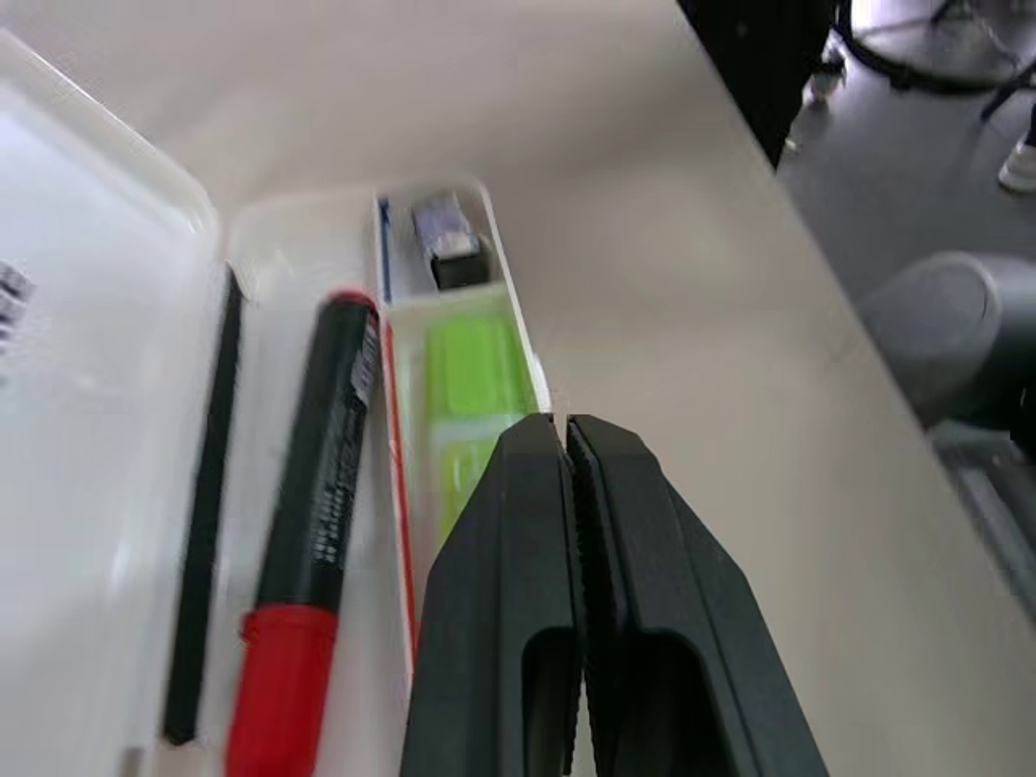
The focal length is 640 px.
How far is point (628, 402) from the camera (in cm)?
18.2
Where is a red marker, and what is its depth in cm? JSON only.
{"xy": [293, 622], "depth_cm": 12.9}
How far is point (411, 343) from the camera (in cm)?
18.8
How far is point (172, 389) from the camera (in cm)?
16.7
